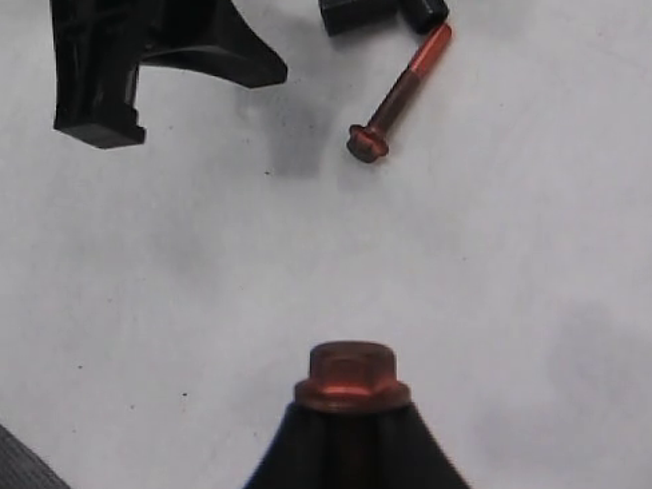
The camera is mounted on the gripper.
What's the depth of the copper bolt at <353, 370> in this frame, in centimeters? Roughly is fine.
About 10 cm
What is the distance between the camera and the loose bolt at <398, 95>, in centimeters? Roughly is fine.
About 30 cm
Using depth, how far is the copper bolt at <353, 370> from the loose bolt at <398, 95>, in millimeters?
About 215 mm
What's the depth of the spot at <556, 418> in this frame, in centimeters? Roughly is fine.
About 28 cm
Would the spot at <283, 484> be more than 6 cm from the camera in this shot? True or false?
True
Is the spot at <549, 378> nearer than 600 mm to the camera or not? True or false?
True
